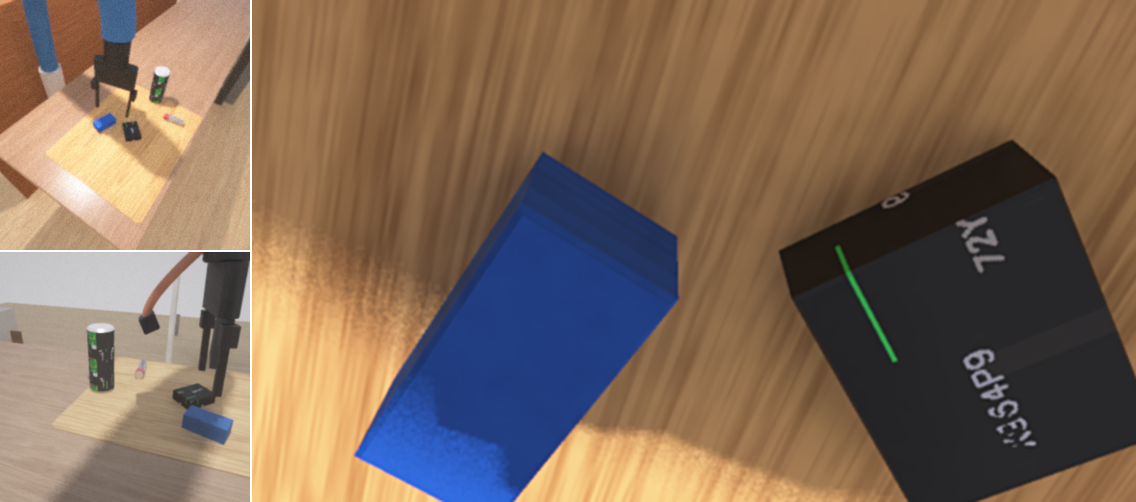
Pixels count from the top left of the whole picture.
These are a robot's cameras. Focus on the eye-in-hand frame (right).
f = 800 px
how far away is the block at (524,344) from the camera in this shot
150 mm
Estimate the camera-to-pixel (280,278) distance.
175 mm
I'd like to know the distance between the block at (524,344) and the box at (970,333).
85 mm
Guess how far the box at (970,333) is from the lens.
160 mm
